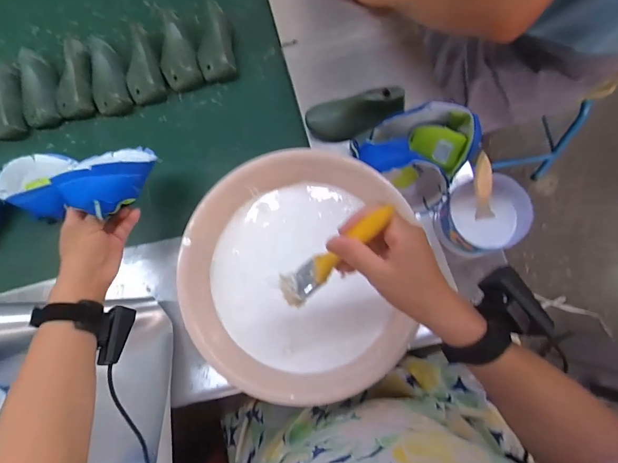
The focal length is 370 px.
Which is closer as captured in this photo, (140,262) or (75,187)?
(75,187)

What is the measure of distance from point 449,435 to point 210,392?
0.351m

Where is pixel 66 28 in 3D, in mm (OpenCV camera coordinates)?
(-486, -406, 742)

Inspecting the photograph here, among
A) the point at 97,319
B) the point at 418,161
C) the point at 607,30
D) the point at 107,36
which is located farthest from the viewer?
the point at 107,36

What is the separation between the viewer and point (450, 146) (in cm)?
54.1

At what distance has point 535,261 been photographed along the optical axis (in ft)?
4.133

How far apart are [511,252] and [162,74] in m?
1.272

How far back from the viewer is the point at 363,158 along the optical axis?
52.2 cm

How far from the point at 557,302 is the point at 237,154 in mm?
1177

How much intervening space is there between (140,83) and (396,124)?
46.9 cm

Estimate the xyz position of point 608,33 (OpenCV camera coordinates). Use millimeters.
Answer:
(480, -317, 589)

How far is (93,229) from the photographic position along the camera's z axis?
47.1 centimetres

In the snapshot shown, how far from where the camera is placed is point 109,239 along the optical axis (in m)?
0.484

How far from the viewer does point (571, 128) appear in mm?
1120

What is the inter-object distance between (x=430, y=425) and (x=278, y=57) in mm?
633

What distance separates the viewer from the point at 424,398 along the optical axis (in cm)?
50.5

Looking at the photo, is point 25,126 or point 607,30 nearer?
point 607,30

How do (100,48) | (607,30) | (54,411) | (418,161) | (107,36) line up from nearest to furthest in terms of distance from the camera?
(54,411), (418,161), (607,30), (100,48), (107,36)

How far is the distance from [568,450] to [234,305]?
0.386 metres

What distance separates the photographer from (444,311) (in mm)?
332

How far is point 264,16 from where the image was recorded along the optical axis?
0.707m

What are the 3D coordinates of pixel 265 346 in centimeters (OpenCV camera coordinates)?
(-5.9, 15.4, 49.6)

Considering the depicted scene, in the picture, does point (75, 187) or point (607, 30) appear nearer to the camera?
point (75, 187)
